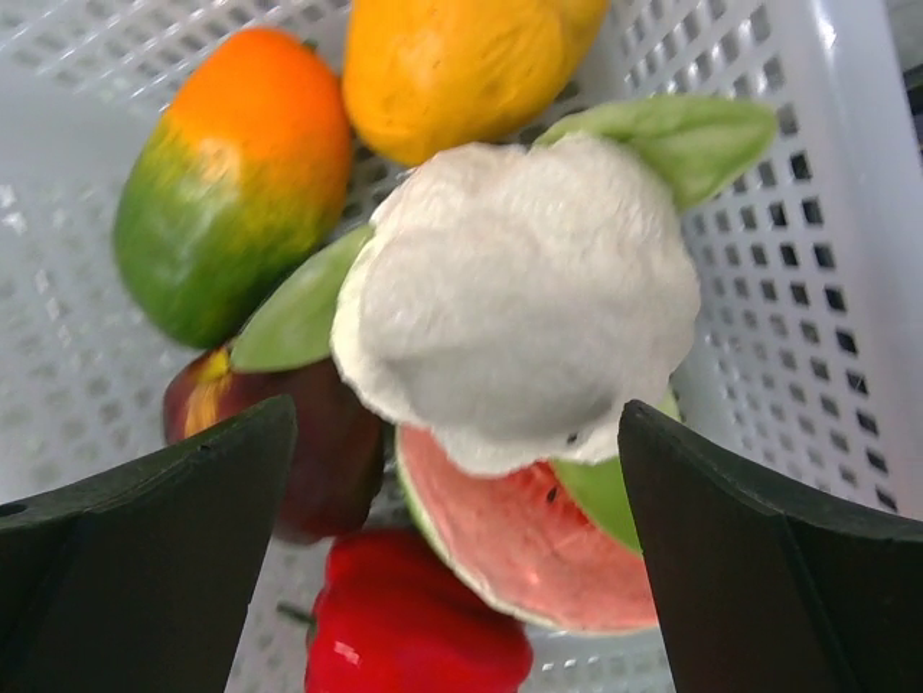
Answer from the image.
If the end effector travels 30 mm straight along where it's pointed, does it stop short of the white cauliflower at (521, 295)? No.
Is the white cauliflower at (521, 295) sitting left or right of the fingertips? Right.
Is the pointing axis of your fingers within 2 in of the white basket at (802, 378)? No.
